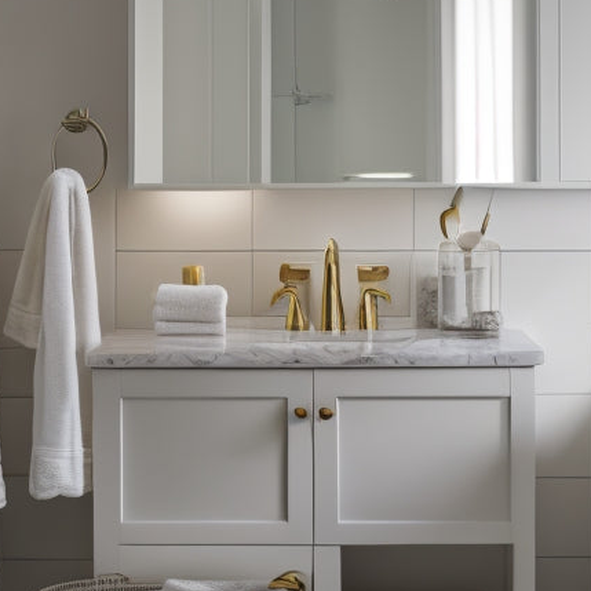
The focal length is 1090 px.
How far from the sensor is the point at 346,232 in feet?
7.95

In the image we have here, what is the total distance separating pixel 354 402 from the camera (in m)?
2.00

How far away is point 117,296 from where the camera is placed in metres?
2.45

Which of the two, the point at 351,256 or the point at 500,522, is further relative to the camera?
the point at 351,256

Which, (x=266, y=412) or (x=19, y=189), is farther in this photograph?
(x=19, y=189)

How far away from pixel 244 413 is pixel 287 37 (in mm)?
849

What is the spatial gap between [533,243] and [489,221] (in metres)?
0.11

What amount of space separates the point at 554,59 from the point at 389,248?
0.54 meters

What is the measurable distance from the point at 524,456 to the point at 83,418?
0.85m

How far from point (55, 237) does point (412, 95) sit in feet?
2.69

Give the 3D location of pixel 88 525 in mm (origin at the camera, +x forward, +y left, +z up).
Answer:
(2423, 455, -509)

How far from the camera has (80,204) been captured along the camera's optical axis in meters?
2.12

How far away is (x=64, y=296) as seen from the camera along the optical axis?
201 centimetres

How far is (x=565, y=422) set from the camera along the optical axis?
239 cm

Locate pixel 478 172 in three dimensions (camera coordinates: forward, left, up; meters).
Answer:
(2.35, -0.40, 0.27)

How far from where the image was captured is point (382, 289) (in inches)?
94.5

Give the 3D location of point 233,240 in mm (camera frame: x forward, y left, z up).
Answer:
(2440, 137, 122)

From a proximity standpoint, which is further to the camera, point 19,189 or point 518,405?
point 19,189

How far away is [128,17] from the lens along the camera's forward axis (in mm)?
2374

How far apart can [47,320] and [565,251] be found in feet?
3.69

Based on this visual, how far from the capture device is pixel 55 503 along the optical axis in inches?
95.6
